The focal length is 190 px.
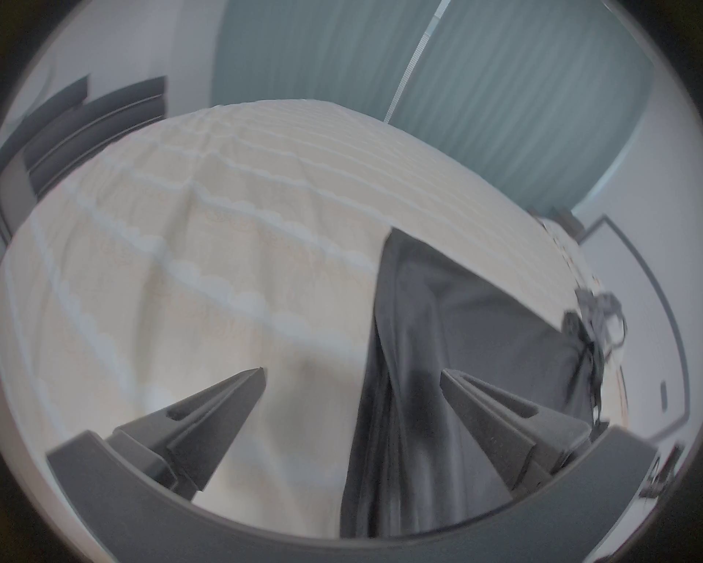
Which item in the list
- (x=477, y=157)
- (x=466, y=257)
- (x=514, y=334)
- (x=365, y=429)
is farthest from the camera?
(x=477, y=157)

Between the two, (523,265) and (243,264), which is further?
(523,265)

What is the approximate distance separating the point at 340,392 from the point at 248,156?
29.7 centimetres

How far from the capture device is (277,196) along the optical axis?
0.581 ft

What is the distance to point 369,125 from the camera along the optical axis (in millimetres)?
582

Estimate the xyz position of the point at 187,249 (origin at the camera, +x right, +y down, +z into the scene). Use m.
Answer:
(-0.122, -0.024, 0.114)

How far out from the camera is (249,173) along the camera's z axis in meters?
0.191

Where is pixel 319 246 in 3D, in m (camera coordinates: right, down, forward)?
(-0.027, -0.029, 0.157)

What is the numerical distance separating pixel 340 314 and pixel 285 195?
0.139 meters

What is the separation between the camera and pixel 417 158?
0.480 meters

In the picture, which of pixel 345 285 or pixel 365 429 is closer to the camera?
pixel 365 429

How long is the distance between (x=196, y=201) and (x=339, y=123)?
0.528 metres

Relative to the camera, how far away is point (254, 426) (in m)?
0.077

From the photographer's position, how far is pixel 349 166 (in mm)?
280

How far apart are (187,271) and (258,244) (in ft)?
0.185

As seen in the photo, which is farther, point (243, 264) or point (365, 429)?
point (243, 264)

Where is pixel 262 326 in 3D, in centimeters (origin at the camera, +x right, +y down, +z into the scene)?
(-5.4, 2.7, 10.7)

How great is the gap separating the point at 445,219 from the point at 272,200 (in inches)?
10.08

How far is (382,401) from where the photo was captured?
0.103 metres

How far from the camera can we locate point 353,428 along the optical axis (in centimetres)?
9.2

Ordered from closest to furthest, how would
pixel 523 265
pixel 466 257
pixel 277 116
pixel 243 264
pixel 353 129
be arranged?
pixel 243 264
pixel 466 257
pixel 523 265
pixel 277 116
pixel 353 129

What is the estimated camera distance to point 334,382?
0.341 ft

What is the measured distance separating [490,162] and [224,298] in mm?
1649
